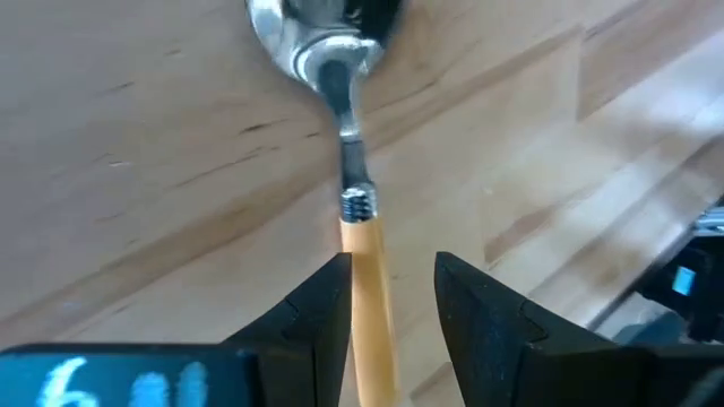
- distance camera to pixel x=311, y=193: 11.0 cm
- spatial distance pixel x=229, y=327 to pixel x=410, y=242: 7.0 cm
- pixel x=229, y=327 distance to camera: 11.2 cm
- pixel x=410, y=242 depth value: 14.1 cm
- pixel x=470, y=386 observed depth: 8.2 cm
